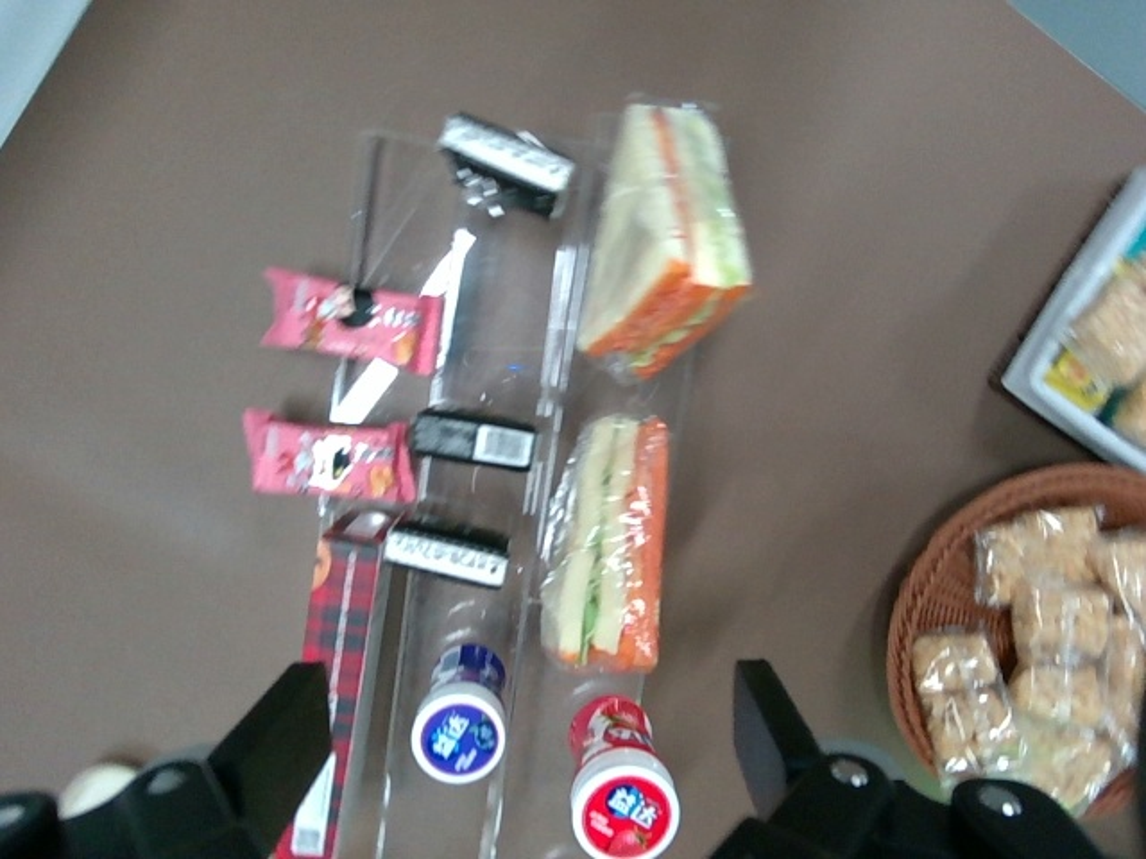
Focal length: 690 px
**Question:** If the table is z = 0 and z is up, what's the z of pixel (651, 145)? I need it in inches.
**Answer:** 7.4

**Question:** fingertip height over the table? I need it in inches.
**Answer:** 15.9

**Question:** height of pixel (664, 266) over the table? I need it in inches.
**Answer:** 10.2

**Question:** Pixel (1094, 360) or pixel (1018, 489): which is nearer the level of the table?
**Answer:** pixel (1018, 489)

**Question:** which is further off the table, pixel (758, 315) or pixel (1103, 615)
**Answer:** pixel (1103, 615)

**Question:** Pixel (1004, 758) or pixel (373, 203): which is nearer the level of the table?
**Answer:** pixel (373, 203)

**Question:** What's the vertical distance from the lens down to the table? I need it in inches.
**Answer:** 21.8

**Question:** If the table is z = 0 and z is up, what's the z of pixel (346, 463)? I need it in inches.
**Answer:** 2.6

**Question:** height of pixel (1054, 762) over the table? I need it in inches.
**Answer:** 2.7

